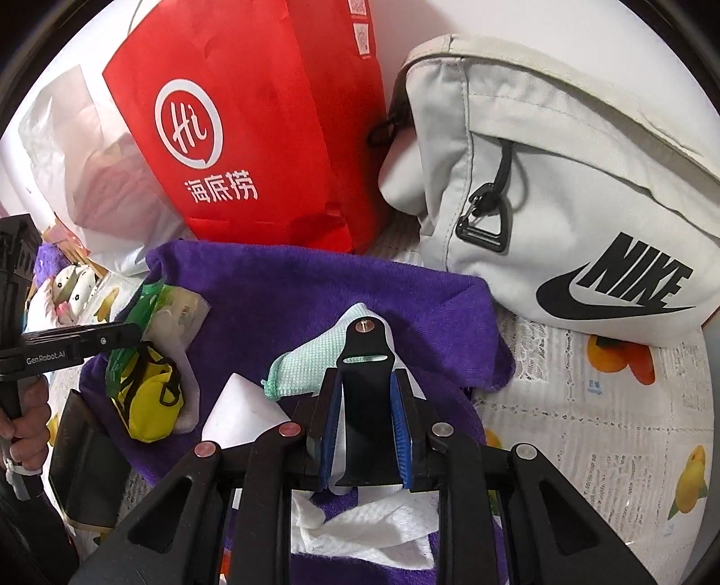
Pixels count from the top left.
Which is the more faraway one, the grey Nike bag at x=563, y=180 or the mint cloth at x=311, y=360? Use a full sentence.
Out of the grey Nike bag at x=563, y=180 and the mint cloth at x=311, y=360, the one further from the camera is the mint cloth.
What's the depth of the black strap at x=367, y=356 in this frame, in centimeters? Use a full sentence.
Looking through the camera, the black strap at x=367, y=356 is about 13.0 cm away.
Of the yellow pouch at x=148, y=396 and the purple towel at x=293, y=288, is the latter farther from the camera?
yes
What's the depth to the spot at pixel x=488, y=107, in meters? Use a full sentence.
The depth of the spot at pixel x=488, y=107 is 0.107 m.
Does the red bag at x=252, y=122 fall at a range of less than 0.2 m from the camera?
yes
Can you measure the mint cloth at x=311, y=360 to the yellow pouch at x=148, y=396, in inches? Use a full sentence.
distance from the mint cloth at x=311, y=360 to the yellow pouch at x=148, y=396 is roughly 5.4 in
